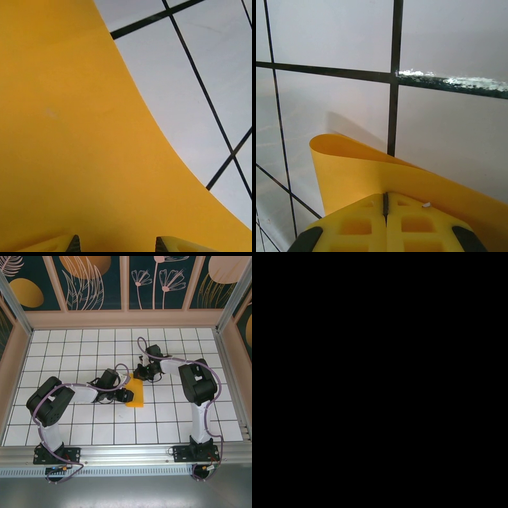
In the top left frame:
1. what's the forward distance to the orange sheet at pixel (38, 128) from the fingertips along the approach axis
21 mm from the fingertips.
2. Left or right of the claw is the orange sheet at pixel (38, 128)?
Left, no doubt.
